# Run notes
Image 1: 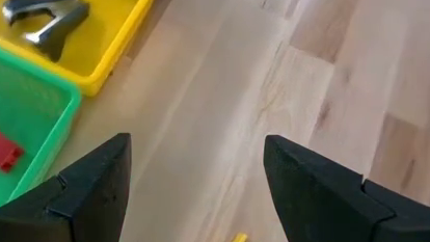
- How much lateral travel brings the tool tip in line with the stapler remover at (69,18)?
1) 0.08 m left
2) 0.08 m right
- 1
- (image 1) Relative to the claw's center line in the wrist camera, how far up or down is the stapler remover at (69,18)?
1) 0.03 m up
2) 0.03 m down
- 1
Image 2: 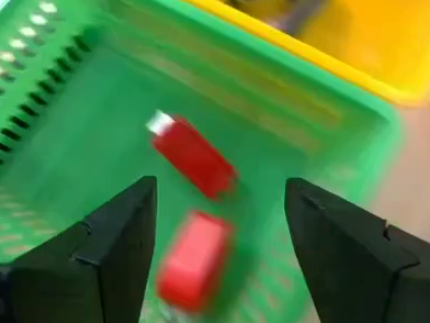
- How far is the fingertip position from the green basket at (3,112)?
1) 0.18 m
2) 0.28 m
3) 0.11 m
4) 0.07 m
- 3
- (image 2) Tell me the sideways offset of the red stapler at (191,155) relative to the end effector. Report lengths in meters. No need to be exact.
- 0.01 m left.
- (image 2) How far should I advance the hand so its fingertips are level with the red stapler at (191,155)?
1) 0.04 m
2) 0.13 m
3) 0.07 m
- 1
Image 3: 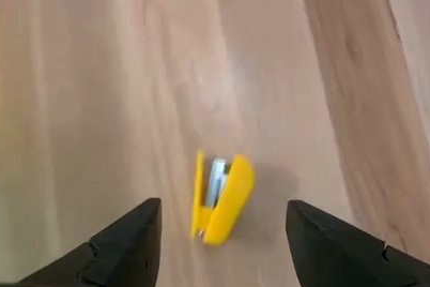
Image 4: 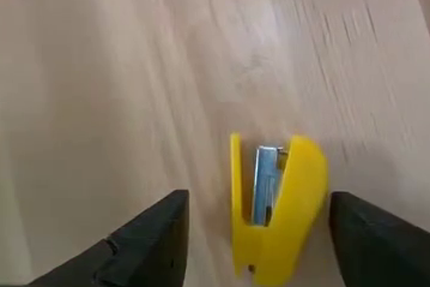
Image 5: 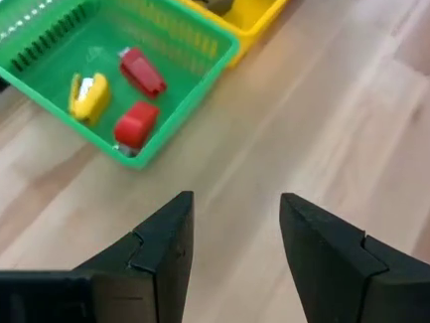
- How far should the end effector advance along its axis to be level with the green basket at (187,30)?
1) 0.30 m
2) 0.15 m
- 2
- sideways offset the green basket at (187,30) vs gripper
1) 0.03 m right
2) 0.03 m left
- 2
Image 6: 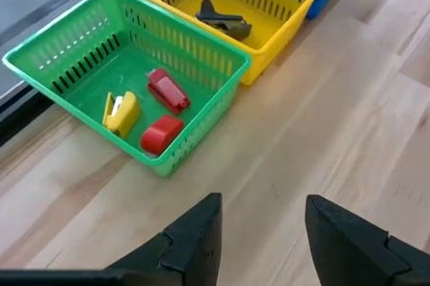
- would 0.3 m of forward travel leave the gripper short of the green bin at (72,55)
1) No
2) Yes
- 1
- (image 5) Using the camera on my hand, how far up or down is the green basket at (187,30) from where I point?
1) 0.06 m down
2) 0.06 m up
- 2
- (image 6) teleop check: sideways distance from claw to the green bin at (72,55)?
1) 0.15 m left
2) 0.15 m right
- 1
